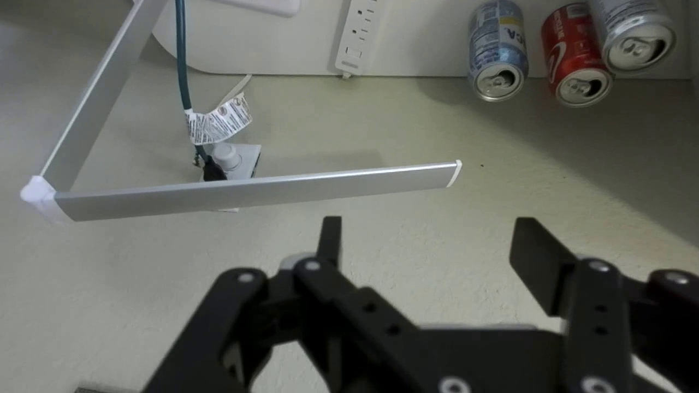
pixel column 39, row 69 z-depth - 73.6 cm.
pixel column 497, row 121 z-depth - 54.0 cm.
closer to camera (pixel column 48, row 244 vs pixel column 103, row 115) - Pixel column 103, row 115.
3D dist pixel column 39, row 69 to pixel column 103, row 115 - 54.7 cm.
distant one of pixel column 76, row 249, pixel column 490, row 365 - Pixel column 76, row 249.
